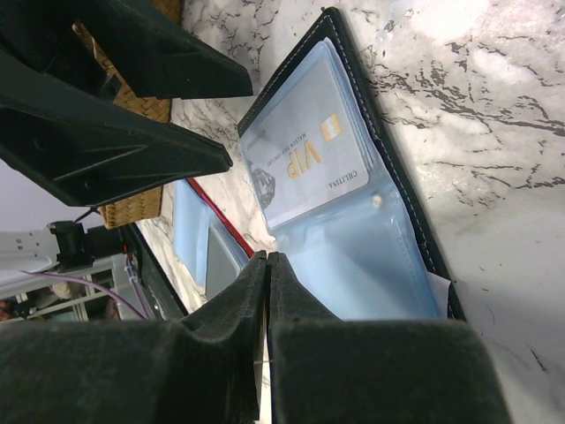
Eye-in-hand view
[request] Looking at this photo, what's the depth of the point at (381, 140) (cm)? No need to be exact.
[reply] 13
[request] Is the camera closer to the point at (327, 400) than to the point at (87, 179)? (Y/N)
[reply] Y.
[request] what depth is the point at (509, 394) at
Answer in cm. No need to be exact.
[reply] 12
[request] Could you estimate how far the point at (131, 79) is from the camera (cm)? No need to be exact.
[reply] 19
